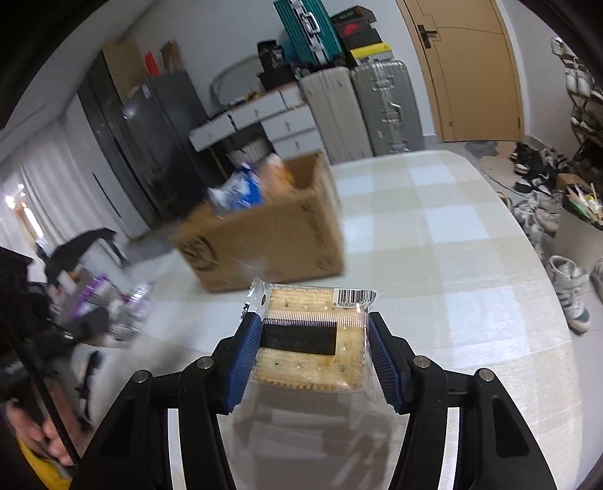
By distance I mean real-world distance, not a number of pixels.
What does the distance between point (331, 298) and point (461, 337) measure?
12.5cm

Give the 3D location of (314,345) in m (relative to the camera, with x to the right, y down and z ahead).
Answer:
(0.001, 0.043, 0.114)

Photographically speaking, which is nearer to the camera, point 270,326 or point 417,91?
point 270,326

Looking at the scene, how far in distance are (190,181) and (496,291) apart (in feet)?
7.205

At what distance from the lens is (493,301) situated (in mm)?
167

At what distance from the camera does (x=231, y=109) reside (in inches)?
51.68

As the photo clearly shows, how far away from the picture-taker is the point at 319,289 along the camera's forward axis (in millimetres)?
144

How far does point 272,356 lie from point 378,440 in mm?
107

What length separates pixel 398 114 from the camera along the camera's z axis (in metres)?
1.153

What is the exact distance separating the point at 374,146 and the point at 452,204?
1.279 metres

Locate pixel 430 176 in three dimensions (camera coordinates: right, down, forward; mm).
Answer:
(212, -153, 359)

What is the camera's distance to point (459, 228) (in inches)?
9.74

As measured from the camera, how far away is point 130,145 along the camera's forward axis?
1599mm

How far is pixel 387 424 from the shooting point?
133 mm

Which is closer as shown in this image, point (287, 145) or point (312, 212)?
point (312, 212)

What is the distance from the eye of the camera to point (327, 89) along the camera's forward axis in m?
1.138

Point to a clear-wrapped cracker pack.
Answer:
[313, 336]

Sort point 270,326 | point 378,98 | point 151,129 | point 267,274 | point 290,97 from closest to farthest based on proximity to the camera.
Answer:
point 270,326
point 267,274
point 378,98
point 290,97
point 151,129
